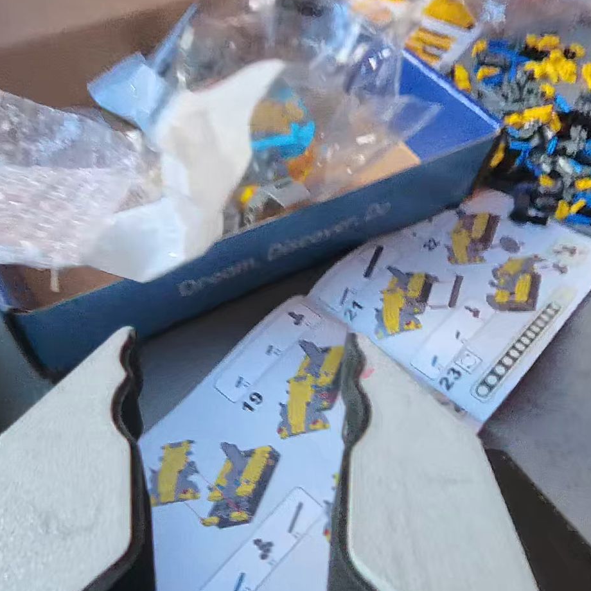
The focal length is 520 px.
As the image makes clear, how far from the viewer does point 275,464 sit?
253 mm

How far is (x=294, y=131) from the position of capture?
293 millimetres

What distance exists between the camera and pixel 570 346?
334 mm

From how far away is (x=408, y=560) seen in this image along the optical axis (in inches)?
2.69

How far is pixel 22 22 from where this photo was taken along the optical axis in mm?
387

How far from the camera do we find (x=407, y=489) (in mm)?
81

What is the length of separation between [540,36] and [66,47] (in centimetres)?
44.3

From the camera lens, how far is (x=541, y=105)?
0.493 metres

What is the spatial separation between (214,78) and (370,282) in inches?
6.12

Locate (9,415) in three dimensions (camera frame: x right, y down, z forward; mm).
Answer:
(-155, 67, 256)

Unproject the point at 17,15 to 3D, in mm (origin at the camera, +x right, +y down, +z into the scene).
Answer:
(-199, -190, 387)

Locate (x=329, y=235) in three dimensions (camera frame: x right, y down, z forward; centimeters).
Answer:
(1.8, -3.1, 33.2)

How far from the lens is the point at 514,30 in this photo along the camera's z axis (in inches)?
22.72

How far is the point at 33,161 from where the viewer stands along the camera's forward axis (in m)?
0.303
